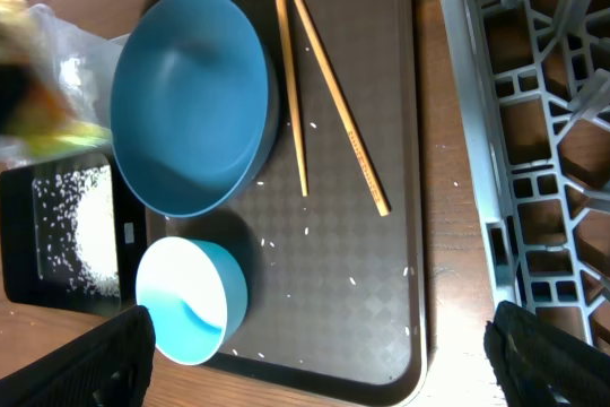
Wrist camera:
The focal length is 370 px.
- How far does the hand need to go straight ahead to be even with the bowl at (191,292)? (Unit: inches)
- 9.6 in
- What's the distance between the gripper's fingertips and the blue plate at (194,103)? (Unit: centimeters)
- 33.5 cm
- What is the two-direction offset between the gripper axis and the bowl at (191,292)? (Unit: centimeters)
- 13.4 cm left, 17.9 cm down
